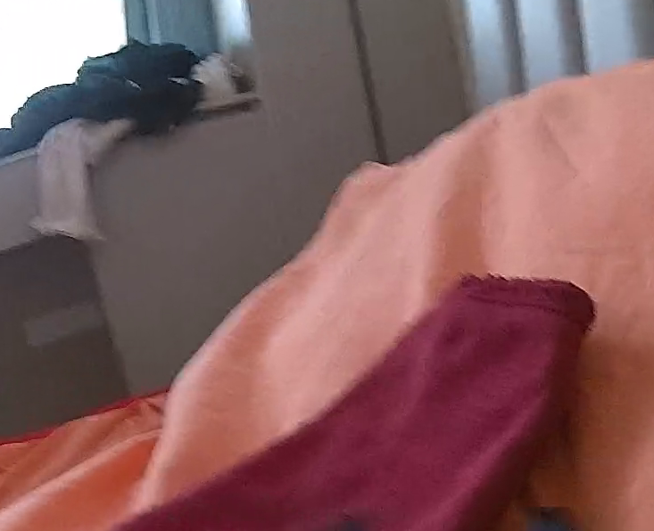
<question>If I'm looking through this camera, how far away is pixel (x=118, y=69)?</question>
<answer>141.1 cm, roughly.</answer>
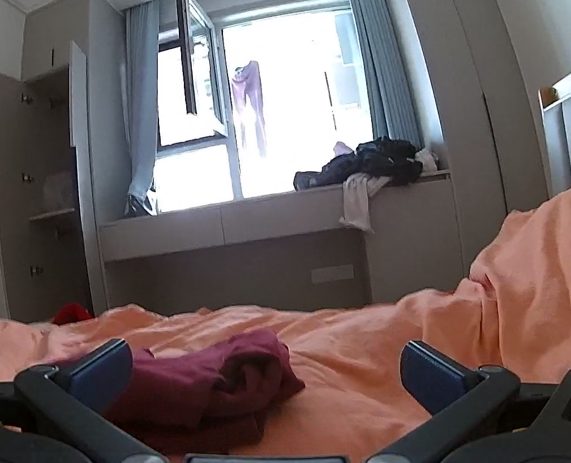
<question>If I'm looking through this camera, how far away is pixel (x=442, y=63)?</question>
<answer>176.9 cm, roughly.</answer>
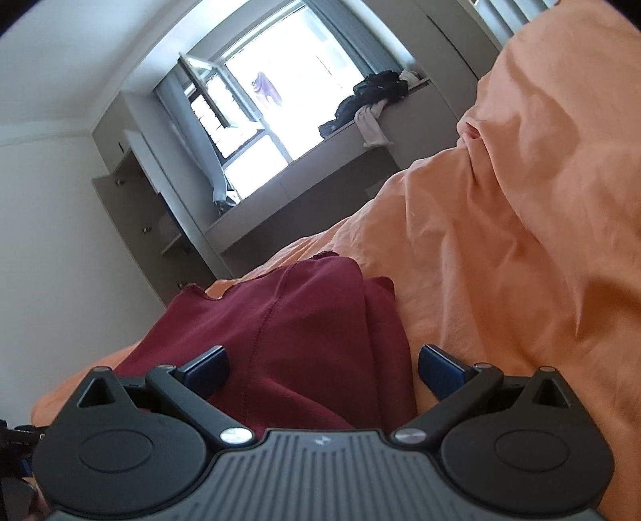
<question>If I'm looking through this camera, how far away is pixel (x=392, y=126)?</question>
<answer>138.5 cm, roughly.</answer>
